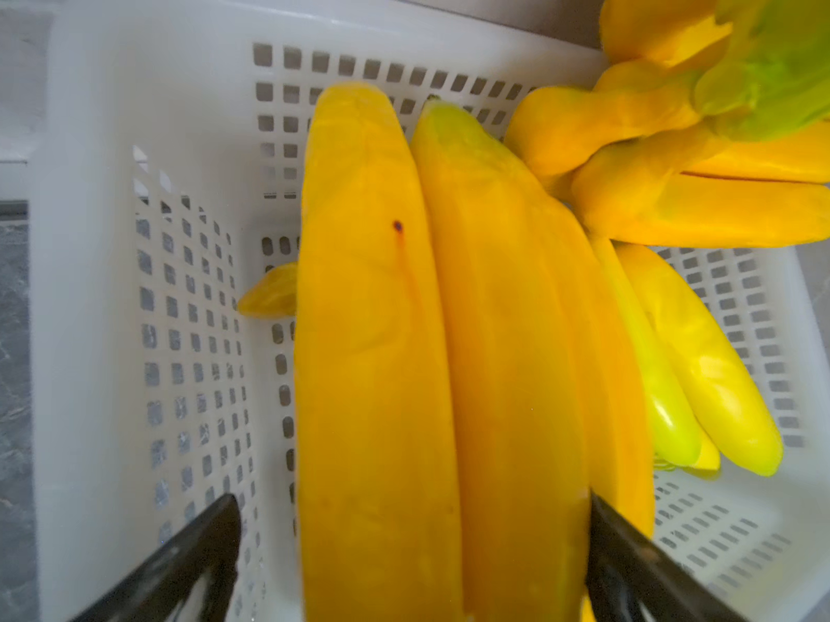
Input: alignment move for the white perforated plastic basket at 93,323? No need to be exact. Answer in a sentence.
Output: Lining up the fingers on the white perforated plastic basket at 93,323 means moving them 79mm to the left and 48mm up.
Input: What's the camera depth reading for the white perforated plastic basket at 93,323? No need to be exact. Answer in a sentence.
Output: The white perforated plastic basket at 93,323 lies at roughly 85mm from the camera.
